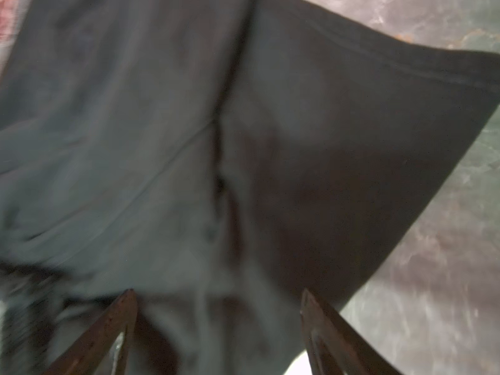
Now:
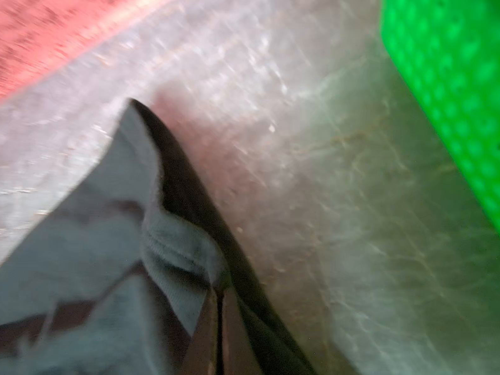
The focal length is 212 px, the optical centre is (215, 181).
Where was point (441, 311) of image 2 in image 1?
out of view
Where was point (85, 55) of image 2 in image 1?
out of view
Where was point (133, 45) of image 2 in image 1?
out of view
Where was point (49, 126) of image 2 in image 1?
out of view
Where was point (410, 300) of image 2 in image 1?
out of view
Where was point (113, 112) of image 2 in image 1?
out of view
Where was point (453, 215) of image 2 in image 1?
out of view
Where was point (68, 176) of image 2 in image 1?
out of view
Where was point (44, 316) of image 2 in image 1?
out of view
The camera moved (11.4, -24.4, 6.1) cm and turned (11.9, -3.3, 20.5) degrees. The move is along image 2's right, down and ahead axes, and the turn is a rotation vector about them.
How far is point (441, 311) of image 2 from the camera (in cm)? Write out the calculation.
In image 1: out of view, so can't triangulate
Depth ≈ 9.1 cm
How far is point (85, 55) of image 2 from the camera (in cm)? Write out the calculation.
In image 1: out of view, so can't triangulate
Depth ≈ 22.4 cm
